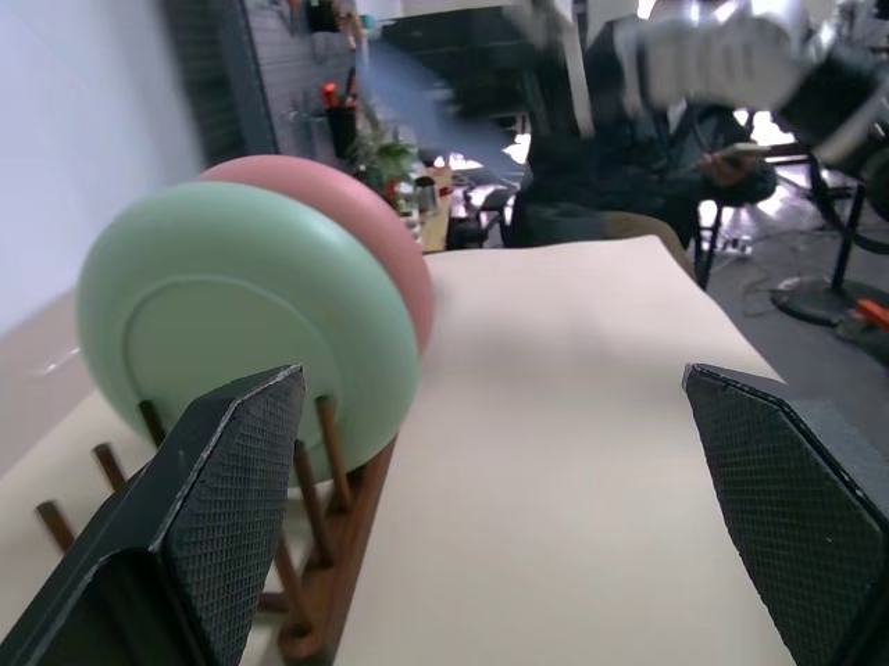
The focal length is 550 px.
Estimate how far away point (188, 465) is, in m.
0.064
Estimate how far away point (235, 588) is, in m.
0.070
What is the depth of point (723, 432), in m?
0.088
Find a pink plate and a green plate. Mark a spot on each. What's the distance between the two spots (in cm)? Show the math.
Pink plate: at (307, 181), depth ≈ 30.6 cm
Green plate: at (217, 283), depth ≈ 25.5 cm
Offset across the image ≈ 7.0 cm
Depth offset = 30.6 − 25.5 = 5.1 cm
Straight-line distance = √(offset across the image² + depth offset²) = √(7.0² + 5.1²) = 8.7 cm
